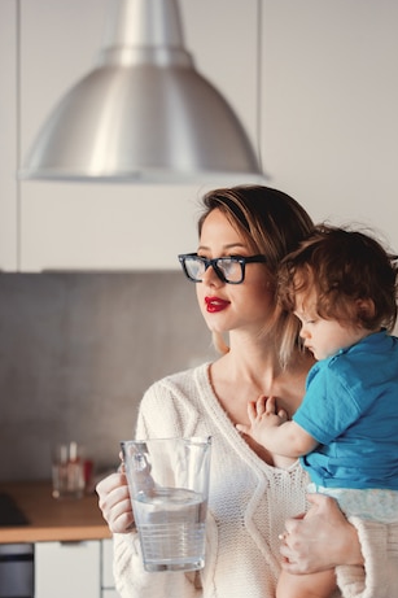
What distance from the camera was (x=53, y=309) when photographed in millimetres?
3231

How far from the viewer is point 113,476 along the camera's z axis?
1.61m

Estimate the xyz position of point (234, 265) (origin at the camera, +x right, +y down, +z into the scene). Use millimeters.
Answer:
(51, -49, 1708)

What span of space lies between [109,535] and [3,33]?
1218mm

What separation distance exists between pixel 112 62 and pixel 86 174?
123mm

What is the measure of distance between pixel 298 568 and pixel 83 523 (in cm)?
120

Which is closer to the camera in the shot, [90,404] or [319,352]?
[319,352]

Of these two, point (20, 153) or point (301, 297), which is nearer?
point (301, 297)

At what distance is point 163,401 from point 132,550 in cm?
23

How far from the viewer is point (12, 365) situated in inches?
127

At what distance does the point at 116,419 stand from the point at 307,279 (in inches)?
67.8

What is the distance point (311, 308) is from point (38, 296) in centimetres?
170

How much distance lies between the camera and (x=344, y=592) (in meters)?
1.59

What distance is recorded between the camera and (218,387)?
180cm

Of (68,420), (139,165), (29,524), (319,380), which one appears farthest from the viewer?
(68,420)

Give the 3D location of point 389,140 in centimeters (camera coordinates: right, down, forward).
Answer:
(49, -40, 297)

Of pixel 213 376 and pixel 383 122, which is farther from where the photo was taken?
pixel 383 122

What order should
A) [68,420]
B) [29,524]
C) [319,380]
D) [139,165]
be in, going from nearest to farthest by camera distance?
[139,165]
[319,380]
[29,524]
[68,420]

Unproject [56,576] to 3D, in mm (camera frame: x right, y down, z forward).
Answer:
(-321, 624, 2621)

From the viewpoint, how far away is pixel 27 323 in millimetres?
3218

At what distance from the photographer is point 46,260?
2.85m

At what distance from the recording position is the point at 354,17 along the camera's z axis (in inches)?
116

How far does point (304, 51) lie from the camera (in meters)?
2.94
